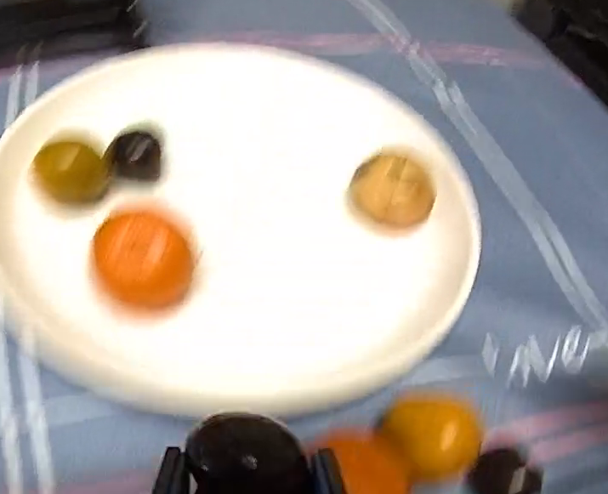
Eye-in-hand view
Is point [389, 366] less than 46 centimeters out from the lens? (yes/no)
Yes

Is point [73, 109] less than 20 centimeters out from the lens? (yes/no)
No

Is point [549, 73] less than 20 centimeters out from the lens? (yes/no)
No

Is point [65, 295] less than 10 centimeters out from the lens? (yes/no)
No

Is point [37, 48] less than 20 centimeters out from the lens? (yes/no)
No

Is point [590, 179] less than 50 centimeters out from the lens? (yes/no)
Yes

